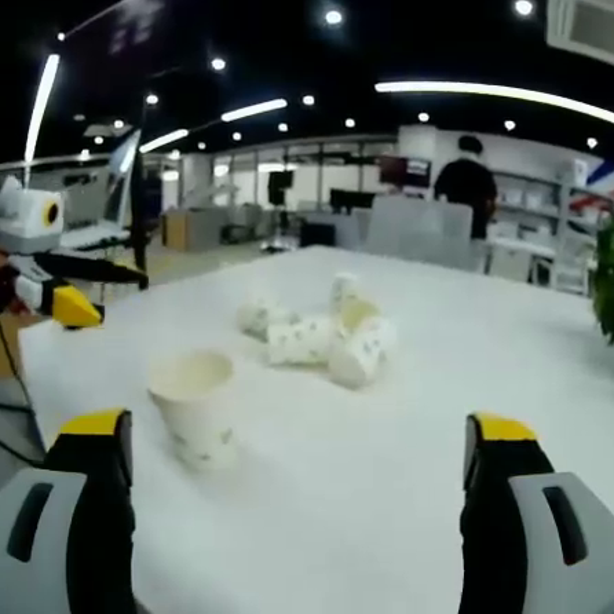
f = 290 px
Taking its longest dimension, the white paper cup seen at (303, 342) measures about 8.6 cm.
The width of the white paper cup seen at (303, 342) is 6.0 cm.
